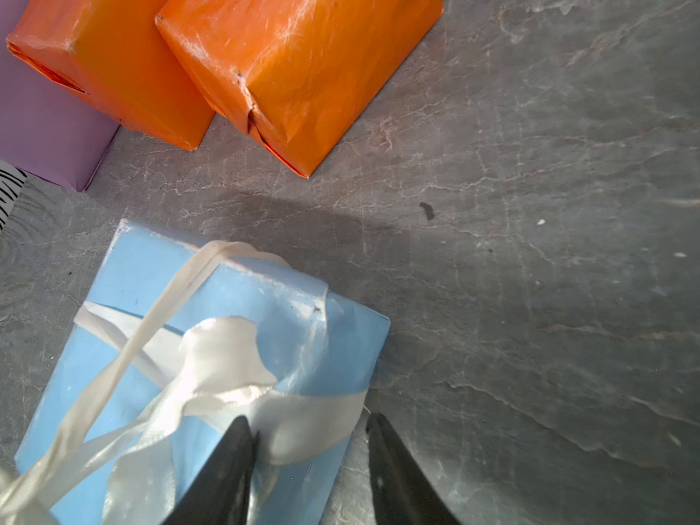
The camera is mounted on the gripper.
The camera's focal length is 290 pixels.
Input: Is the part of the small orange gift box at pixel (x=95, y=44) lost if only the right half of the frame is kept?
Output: yes
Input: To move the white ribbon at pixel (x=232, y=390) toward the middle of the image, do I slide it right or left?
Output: right
